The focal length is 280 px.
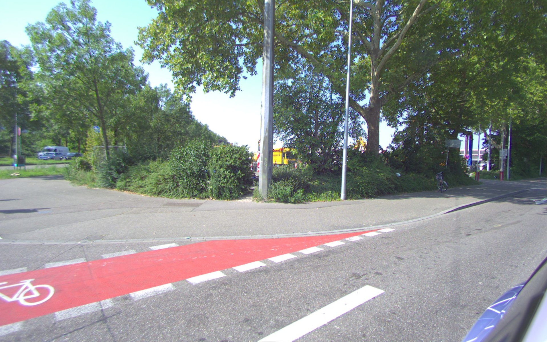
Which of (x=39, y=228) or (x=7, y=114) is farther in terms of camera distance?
(x=7, y=114)

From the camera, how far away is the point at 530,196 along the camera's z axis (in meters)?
15.8

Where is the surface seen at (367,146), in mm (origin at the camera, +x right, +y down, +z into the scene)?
(4990, -1057, 14425)

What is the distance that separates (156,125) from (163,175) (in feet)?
77.5

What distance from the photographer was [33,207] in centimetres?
848

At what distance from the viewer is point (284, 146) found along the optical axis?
13552mm

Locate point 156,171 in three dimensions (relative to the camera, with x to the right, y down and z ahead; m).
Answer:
(-4.62, 0.16, 11.58)

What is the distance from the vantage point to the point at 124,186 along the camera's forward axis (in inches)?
485

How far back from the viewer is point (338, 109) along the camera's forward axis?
1367 cm

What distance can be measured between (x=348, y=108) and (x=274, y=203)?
4859 millimetres

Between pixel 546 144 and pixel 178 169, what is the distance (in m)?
50.5

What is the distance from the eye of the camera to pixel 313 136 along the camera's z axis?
1280cm

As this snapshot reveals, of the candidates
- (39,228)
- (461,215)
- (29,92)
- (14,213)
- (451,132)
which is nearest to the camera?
(39,228)

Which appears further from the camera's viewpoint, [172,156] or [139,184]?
[139,184]

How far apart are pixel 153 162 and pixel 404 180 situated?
12.2 metres

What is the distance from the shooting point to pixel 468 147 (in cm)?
3591

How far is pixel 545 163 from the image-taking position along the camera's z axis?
1972 inches

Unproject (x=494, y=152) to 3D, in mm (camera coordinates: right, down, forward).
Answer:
(29874, -1913, 37582)

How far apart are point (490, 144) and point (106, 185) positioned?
4476cm

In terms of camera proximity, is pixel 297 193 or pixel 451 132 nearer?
pixel 297 193

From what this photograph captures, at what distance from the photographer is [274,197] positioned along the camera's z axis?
10220 millimetres

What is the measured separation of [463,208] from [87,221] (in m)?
12.3

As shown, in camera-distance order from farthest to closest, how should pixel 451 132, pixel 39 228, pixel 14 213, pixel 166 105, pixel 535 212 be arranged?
pixel 166 105
pixel 451 132
pixel 535 212
pixel 14 213
pixel 39 228
